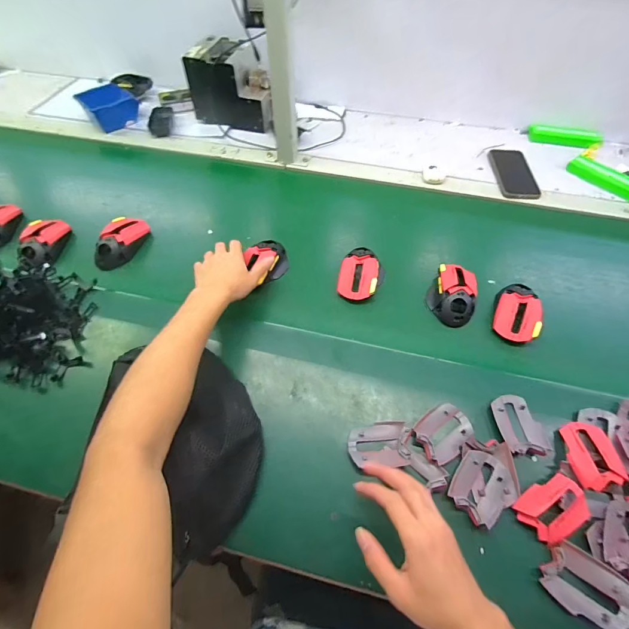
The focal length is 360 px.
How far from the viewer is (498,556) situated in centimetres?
41.3

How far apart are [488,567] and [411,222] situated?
580 millimetres

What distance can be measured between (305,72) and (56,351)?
791 millimetres

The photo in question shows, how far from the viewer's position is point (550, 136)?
0.819 metres

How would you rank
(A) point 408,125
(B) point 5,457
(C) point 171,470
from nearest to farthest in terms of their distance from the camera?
(C) point 171,470
(B) point 5,457
(A) point 408,125

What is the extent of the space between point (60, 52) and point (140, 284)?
903mm

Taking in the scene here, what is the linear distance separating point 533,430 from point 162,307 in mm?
613

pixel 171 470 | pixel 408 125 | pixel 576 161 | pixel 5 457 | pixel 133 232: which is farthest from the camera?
pixel 408 125

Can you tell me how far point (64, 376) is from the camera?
525 millimetres

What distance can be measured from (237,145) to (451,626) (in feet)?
2.898

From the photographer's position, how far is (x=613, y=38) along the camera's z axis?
1081 millimetres

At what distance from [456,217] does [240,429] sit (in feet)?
1.893

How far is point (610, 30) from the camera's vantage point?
1.070 m

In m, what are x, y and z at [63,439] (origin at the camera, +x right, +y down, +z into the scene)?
(-0.337, 0.168, 0.484)

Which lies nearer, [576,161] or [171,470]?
[171,470]

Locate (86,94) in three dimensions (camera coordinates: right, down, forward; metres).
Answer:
(-0.531, -0.513, 0.841)

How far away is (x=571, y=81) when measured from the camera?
4.002 feet

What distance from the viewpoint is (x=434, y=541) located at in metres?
0.325

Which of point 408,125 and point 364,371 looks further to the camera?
point 408,125

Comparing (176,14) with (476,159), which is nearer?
(476,159)

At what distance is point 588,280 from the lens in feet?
2.050

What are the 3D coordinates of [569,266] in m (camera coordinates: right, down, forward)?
(0.456, -0.085, 0.645)

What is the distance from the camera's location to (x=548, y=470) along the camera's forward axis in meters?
0.458
